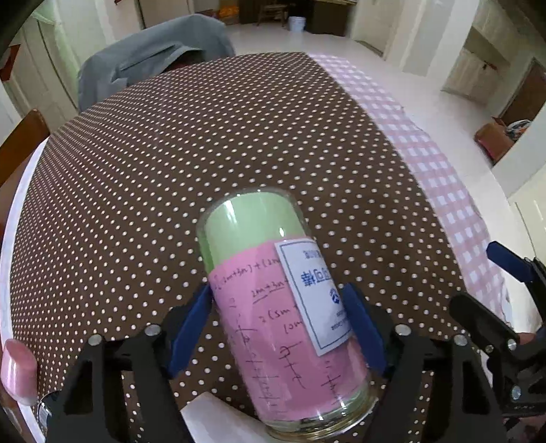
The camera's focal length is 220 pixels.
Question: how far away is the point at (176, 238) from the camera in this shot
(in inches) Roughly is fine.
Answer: approx. 6 inches

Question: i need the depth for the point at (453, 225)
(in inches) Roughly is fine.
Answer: approx. 6 inches

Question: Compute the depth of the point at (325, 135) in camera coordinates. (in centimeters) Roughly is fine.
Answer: approx. 20 centimeters

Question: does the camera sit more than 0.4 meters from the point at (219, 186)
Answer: no

